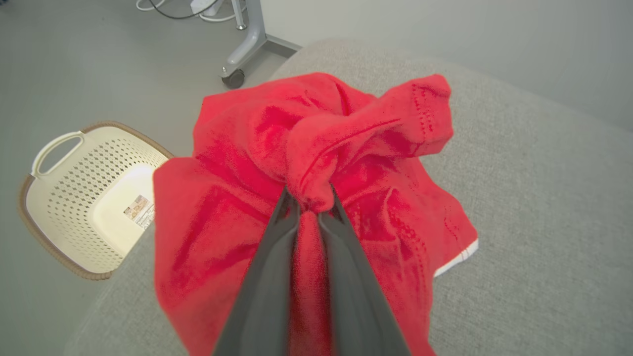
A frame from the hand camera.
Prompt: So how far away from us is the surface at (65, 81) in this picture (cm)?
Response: About 82.3 centimeters.

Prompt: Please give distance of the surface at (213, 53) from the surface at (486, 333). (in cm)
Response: 100.4 centimeters or so.

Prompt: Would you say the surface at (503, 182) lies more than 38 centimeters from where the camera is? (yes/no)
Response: No

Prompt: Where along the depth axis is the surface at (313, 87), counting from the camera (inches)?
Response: That's 7.0 inches.

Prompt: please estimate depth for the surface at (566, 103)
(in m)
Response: I'd say 0.475 meters.

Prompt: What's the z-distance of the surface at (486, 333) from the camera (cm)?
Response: I'd say 14.8 centimeters.

